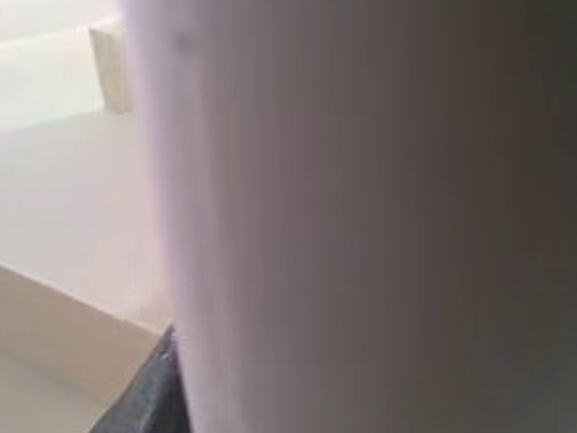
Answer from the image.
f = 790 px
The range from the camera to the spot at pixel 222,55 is 52 mm.
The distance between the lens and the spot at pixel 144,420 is 68 mm.
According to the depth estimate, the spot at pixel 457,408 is 55 mm from the camera.
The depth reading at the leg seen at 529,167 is 46 mm.
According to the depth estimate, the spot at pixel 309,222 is 53 mm from the camera.
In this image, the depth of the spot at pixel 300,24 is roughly 48 mm.
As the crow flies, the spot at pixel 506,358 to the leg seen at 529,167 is 14 mm.
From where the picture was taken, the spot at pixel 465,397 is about 54 mm away.
